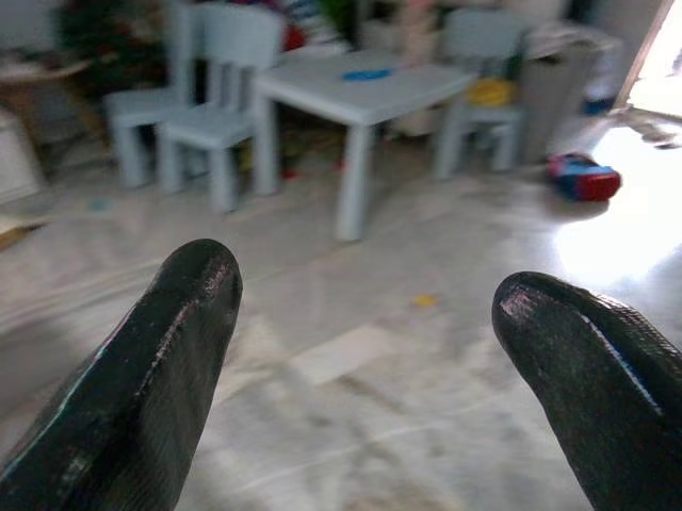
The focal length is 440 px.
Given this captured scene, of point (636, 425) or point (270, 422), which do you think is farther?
point (270, 422)

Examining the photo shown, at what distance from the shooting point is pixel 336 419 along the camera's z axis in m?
0.961

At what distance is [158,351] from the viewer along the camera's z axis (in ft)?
0.207

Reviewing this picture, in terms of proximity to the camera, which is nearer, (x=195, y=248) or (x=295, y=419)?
(x=195, y=248)

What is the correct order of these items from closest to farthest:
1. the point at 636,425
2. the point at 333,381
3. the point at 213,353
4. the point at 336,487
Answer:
the point at 636,425 < the point at 213,353 < the point at 336,487 < the point at 333,381

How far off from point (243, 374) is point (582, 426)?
1.028 metres

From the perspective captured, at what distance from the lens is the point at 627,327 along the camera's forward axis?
2.76 inches

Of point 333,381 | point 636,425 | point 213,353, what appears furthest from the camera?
point 333,381

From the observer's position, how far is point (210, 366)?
3.42 inches

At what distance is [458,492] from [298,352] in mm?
470

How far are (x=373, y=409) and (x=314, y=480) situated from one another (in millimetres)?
201

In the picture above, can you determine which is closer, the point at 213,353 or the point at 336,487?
the point at 213,353

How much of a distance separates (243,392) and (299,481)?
9.35 inches

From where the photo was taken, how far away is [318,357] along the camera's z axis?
1.090m

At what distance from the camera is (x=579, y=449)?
76 mm

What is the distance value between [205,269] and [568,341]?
0.228 ft

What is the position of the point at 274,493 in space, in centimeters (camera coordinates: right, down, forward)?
(-14.0, 45.7, 84.0)

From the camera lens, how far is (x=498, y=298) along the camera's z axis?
10.2 cm

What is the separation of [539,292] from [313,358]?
103.6cm

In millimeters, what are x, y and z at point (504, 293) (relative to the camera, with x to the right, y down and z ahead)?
(36, 8, 99)

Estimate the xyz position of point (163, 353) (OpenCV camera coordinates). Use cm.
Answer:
(-2.7, 1.4, 6.3)

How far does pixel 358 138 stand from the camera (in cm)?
129.3

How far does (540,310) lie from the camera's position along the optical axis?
87 mm
